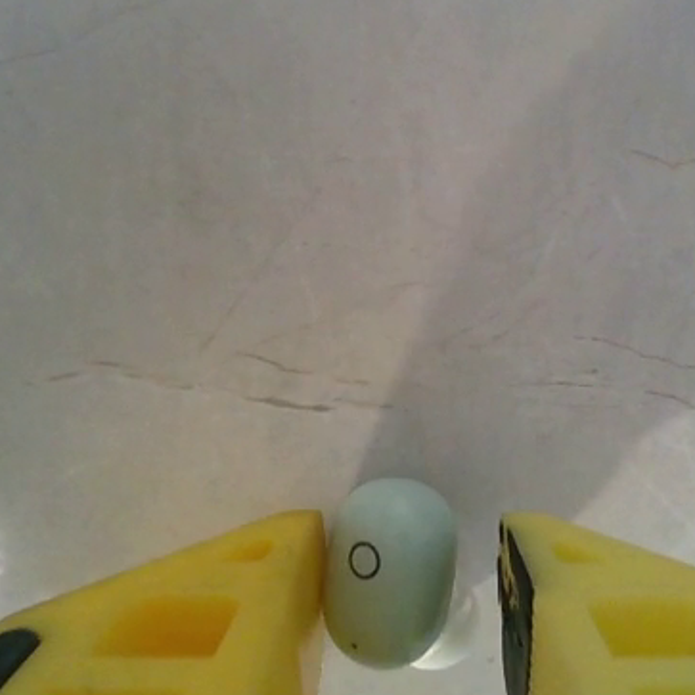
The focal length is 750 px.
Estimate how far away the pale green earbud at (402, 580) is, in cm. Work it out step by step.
True size ~ 2.1 cm
Opposite edges: (402, 479), (402, 665)
Apparent size = 665 - 479 = 186 px
Distance = focal length * true size / apparent size = 750 * 2.1 / 186 = 8.5 cm
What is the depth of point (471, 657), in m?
0.107
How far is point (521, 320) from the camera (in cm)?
9.8
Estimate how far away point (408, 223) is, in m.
0.091
